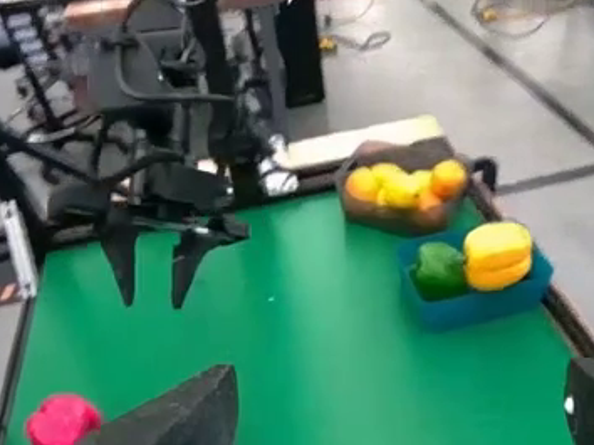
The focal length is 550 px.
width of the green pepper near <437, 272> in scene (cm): 6.4
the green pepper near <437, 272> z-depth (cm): 66.7
